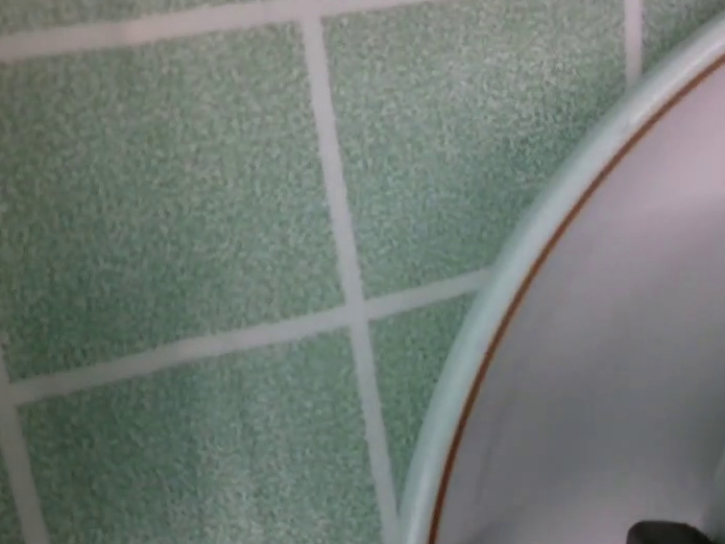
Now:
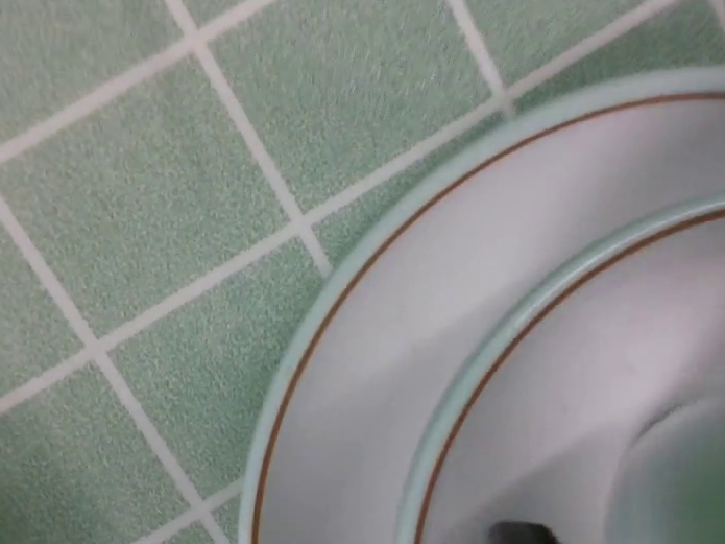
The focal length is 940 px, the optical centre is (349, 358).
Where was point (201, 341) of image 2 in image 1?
[457, 64]
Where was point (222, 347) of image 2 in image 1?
[479, 85]
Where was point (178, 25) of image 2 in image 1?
out of view
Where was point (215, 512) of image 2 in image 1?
[373, 322]
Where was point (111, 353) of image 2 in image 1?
[334, 22]
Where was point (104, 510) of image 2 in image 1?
[227, 261]
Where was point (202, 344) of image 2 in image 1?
[457, 68]
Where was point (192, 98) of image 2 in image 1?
out of view
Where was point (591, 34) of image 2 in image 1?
out of view
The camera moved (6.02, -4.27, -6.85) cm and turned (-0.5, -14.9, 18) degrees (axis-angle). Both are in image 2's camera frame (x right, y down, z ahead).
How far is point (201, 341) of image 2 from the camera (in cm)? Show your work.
Match in image 1: (457, 64)
Lens distortion: small
Corrected for the turn = (457, 64) rotated by (0.5, 14.9, -18) degrees = (608, -20)
Shift in x = 608 - 201 = 407 px
Pixels from centre = 608 - 349 = 259 px
Depth = (focal length * move right - pixels from centre * move ahead) / shift = (940 * 6.02 - 259 * (-6.85)) / 407 = (5658.8 - (-1774.15)) / 407 = 7432.95 / 407 = 18.3 cm
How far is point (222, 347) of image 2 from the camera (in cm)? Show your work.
Match in image 1: (479, 85)
Lens distortion: small
Corrected for the turn = (479, 85) rotated by (0.5, 14.9, -18) degrees = (638, -9)
Shift in x = 638 - 222 = 416 px
Pixels from centre = 638 - 349 = 289 px
Depth = (focal length * move right - pixels from centre * move ahead) / shift = (940 * 6.02 - 289 * (-6.85)) / 416 = (5658.8 - (-1979.65)) / 416 = 7638.45 / 416 = 18.4 cm
